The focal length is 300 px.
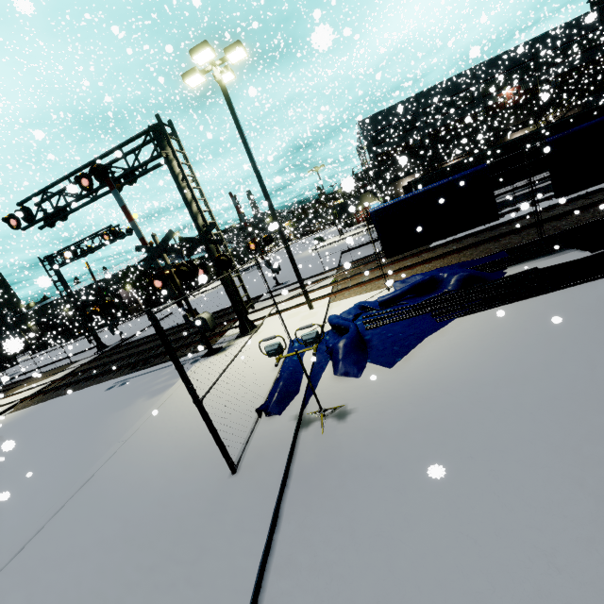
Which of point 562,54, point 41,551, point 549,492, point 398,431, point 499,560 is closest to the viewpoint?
point 499,560

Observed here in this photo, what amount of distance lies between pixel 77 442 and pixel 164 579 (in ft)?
27.0

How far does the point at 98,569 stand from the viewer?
14.1ft

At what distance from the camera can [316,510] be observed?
4.04 metres

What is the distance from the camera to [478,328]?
677cm

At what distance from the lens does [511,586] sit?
2617 mm

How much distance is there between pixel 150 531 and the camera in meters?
4.58

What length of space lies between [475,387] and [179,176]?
39.4 ft

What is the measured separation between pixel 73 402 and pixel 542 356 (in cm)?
1839

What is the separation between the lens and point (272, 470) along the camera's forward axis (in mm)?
4816

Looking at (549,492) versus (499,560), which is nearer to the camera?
(499,560)

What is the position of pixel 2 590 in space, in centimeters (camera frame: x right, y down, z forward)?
(-460, 442, 463)

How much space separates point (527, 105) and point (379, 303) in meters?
52.4

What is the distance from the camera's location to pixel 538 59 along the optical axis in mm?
41031

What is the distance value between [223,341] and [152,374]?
12.3 feet

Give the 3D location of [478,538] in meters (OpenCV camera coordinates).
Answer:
(1.78, 2.38, 3.04)

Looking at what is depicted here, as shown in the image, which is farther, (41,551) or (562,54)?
(562,54)

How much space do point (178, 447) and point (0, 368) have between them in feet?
144

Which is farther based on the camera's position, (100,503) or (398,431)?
(100,503)

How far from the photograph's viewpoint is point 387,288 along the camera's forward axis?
11.6 meters

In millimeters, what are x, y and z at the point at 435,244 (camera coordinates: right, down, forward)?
(7037, -3009, 15914)

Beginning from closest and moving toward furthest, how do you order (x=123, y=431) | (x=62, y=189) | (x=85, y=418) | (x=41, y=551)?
(x=41, y=551) < (x=123, y=431) < (x=85, y=418) < (x=62, y=189)

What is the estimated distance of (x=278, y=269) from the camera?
73.5 ft
